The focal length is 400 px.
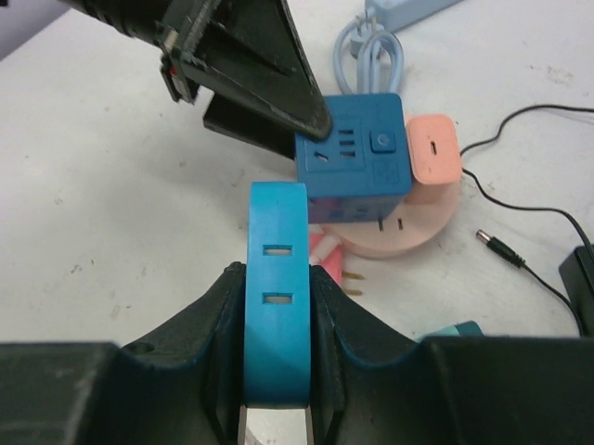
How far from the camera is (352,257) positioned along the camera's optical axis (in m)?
0.299

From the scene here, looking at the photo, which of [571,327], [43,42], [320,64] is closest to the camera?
[571,327]

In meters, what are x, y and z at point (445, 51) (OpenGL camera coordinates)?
(0.141, 0.164, -0.388)

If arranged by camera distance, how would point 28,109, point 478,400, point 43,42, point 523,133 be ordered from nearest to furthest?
point 478,400 < point 523,133 < point 28,109 < point 43,42

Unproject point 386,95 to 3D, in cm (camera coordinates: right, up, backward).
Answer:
(4.9, 7.0, -22.2)

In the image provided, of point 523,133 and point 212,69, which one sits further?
point 523,133

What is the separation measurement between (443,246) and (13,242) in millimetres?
376

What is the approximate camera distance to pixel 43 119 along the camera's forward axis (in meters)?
0.446

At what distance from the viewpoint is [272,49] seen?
0.207 meters

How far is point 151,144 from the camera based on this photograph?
1.297 feet

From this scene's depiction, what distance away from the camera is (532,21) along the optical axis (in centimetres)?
38.8

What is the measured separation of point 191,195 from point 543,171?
0.284 m

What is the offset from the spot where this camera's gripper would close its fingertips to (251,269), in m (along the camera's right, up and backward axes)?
(-0.004, 0.006, 0.046)

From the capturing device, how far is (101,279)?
1.072ft

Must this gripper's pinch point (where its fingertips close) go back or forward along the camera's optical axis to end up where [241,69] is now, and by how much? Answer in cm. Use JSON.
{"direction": "forward", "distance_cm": 5.4}

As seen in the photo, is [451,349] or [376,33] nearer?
[451,349]

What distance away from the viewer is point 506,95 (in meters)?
0.350

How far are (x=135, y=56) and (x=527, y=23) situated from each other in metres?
0.423

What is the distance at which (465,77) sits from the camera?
368 millimetres

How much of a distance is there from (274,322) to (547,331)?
0.227 metres

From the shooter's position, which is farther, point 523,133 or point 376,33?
point 376,33

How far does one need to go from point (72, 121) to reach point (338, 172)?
36.0cm

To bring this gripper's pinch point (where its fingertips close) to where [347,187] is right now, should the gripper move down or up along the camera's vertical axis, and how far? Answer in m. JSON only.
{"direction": "up", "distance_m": 0.036}

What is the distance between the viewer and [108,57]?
48.4cm

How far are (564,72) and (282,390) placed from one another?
386 mm

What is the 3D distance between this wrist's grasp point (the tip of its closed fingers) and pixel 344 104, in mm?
115

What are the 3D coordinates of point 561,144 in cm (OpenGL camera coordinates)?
(20.5, 6.1, -31.6)
